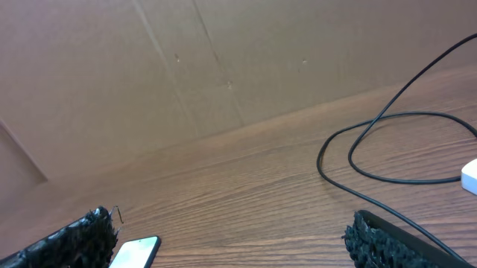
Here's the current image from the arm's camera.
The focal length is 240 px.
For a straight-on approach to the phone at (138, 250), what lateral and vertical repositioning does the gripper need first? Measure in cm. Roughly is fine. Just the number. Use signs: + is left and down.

(16, 25)

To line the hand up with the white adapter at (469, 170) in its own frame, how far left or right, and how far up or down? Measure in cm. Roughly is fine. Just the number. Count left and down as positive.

(-25, 7)

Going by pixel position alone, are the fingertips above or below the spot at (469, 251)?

above

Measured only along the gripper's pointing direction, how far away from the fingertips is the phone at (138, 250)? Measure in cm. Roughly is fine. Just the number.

19

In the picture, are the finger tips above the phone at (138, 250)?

yes

